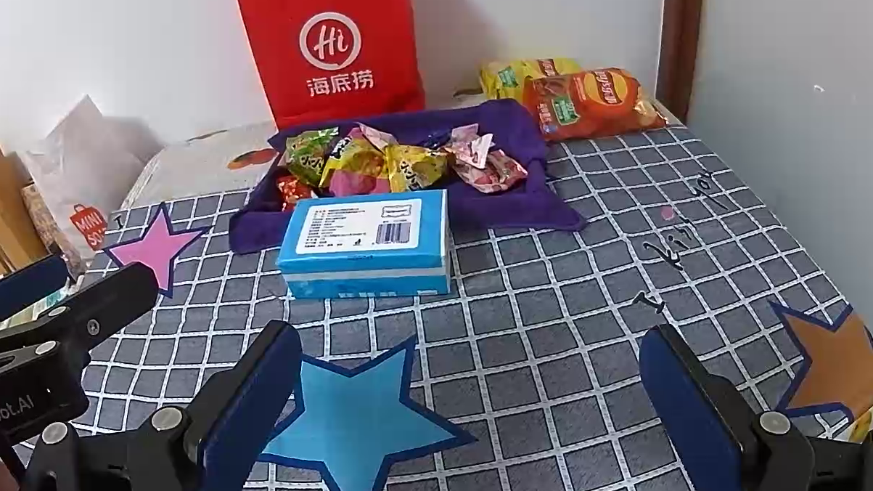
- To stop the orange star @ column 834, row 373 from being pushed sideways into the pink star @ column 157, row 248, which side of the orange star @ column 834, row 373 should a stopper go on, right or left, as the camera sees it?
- left
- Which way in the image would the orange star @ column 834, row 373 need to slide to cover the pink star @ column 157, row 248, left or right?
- left
